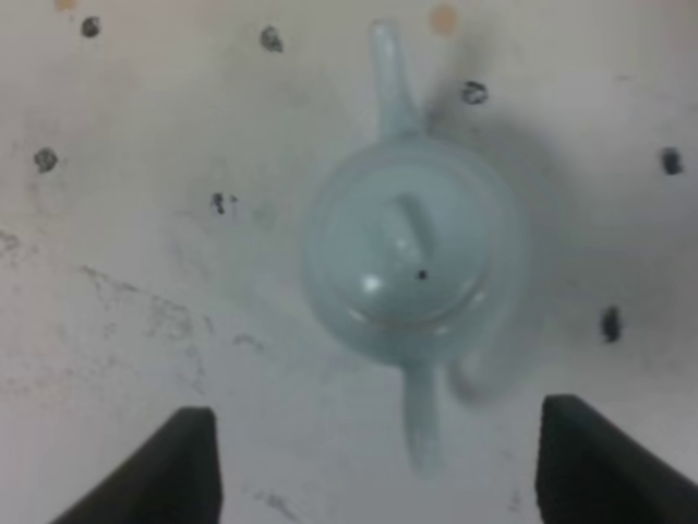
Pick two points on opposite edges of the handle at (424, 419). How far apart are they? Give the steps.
Physical span ≈ 1.2 cm
Opposite edges: (405, 421), (436, 419)
Span in the image = √((436 - 405)² + (421 - 419)²) = 31 px
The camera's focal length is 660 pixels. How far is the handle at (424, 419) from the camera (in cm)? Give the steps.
Depth = focal length × physical span / span in the image = 660 × 1.2 / 31 = 25.5 cm
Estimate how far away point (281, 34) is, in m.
0.27
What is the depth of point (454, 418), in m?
0.25
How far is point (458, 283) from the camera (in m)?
0.19
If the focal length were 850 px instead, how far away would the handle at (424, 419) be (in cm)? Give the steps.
Depth = focal length × physical span / span in the image = 850 × 1.2 / 31 = 32.9 cm
